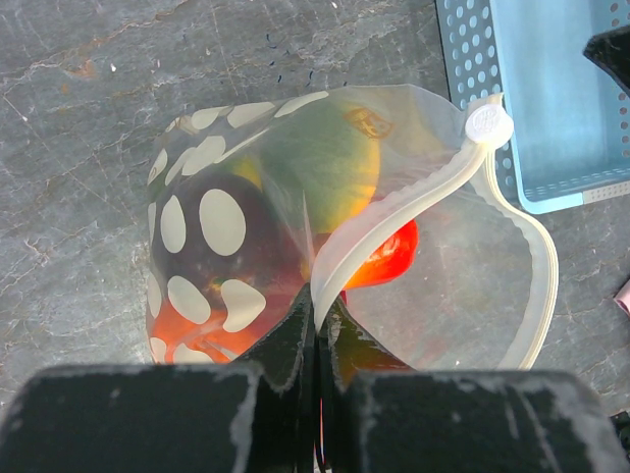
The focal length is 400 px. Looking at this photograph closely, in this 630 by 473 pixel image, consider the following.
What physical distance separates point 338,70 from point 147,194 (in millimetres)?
193

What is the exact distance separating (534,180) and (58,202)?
0.433 metres

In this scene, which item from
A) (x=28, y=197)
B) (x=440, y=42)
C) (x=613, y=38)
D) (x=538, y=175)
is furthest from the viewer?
(x=538, y=175)

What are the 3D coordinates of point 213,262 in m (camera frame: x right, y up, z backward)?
(-0.051, -0.013, -0.200)

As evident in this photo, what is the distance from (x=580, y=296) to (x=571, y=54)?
0.262 metres

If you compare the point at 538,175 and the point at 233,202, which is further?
the point at 538,175

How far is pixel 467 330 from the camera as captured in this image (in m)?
0.400

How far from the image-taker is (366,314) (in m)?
0.370

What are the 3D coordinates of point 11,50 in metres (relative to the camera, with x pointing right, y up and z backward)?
(-0.217, 0.133, -0.288)

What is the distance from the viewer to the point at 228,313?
19.8 centimetres

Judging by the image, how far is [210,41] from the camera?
0.321 m

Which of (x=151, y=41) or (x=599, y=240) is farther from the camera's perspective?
(x=599, y=240)

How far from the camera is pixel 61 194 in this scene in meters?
0.301

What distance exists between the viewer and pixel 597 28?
412 mm

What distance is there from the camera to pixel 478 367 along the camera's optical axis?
407 millimetres

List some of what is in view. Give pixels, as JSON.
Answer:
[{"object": "green-yellow fruit", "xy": [323, 167]}]

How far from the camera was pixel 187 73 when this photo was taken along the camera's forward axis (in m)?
0.318

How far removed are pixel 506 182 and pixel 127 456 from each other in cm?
34.3
